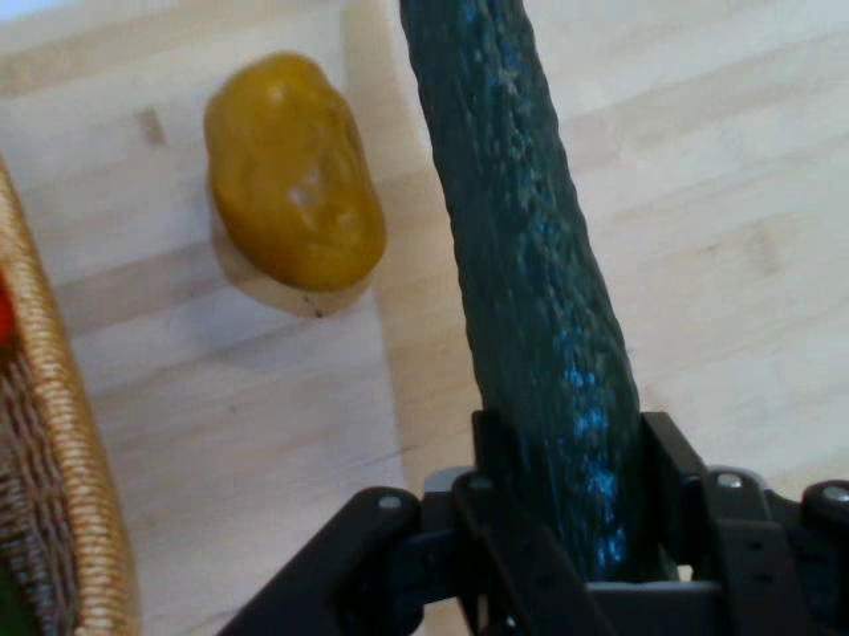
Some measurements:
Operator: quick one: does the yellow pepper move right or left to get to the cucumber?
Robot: right
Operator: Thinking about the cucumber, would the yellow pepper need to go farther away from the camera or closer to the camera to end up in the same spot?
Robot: closer
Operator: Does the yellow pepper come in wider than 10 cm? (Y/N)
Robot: N
